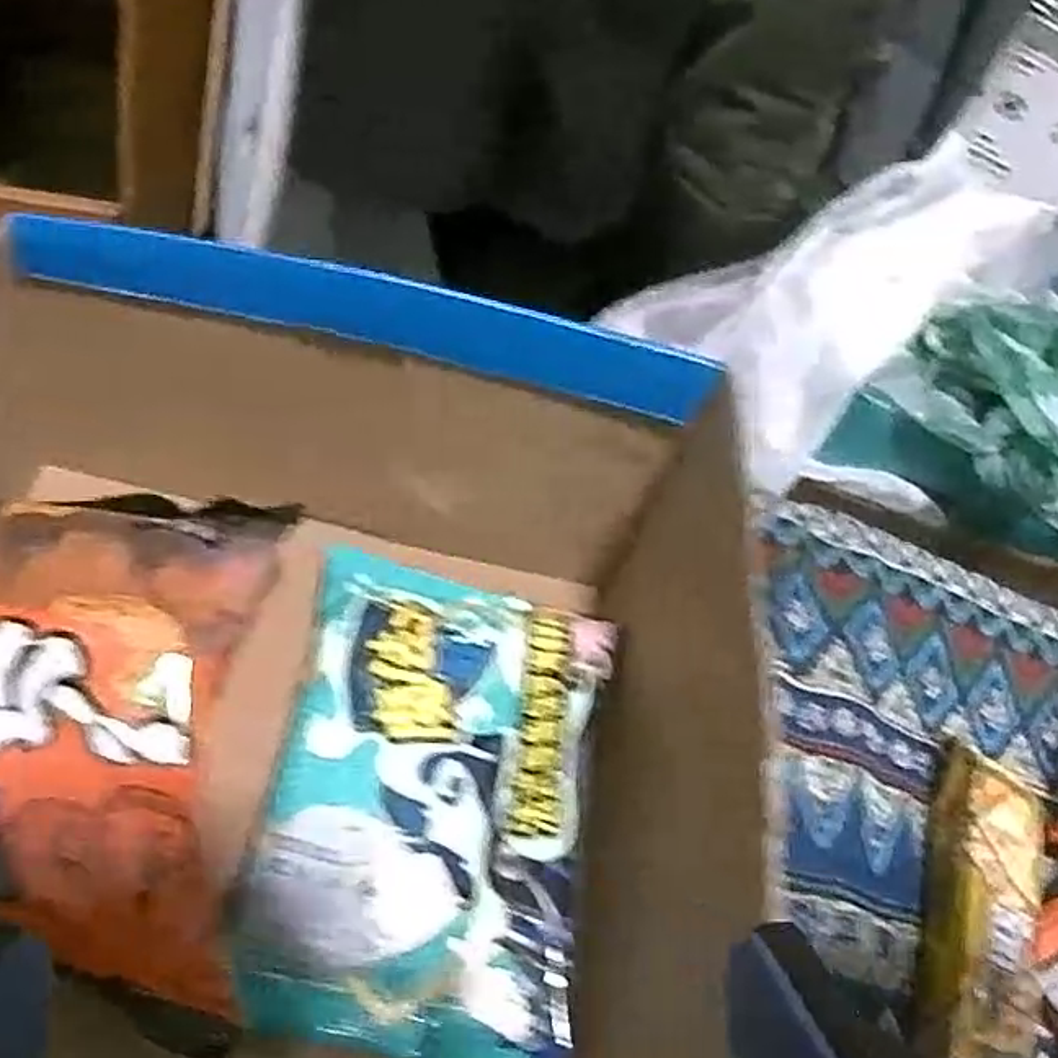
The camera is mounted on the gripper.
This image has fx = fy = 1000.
[request] Set the gripper width for the teal snack bag at (410, 875): how wide is it? Tell me briefly.
[reply] About 8.7 centimetres across.
[request] Depth reading at the orange snack bag at (84, 670)? Tell me briefly.
[reply] 24.0 centimetres or so.
[request] Range to the teal snack bag at (410, 875)? Tell me briefly.
[reply] Looks like 26.8 centimetres.
